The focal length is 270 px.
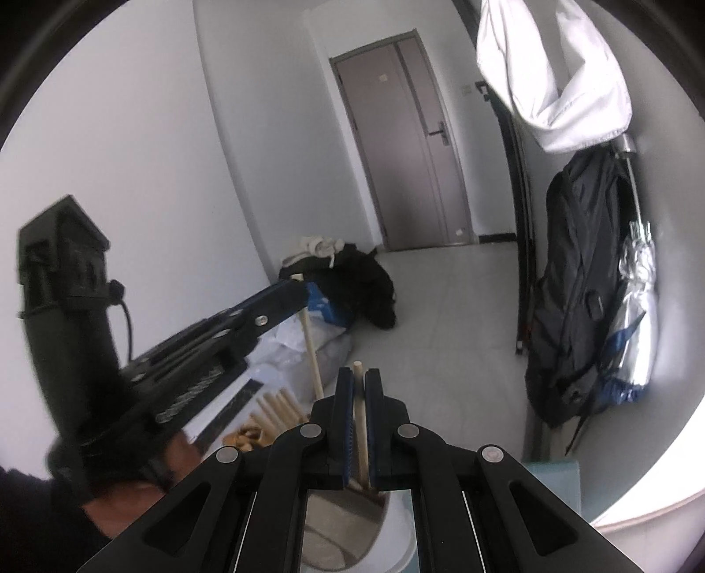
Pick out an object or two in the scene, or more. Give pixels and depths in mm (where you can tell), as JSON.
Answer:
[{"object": "pale blue mat", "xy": [560, 485], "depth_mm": 196}, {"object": "white holder cup", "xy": [392, 529], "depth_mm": 146}, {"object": "thin round wooden stick", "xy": [361, 423]}]

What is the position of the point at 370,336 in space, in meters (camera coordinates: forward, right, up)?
(1.381, 0.058, -0.156)

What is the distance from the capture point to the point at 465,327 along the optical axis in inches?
48.46

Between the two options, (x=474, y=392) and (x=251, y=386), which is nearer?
(x=474, y=392)

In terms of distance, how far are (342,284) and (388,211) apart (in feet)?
4.629

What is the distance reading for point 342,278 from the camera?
49.87 inches

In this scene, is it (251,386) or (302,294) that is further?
(251,386)

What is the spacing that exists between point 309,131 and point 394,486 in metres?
2.090

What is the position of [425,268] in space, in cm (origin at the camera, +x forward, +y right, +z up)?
(197.2, 49.1, 27.7)

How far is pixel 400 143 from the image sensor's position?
1.998 metres

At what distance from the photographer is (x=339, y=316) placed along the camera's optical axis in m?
1.350

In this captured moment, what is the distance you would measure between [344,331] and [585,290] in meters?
1.107

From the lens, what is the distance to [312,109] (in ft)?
5.456

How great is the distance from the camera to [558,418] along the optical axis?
34.1cm

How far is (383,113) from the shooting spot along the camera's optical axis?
189.8cm

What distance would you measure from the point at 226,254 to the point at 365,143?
1.713 metres

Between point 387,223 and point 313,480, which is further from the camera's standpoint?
point 387,223

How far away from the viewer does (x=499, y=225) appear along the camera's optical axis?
79.36 inches
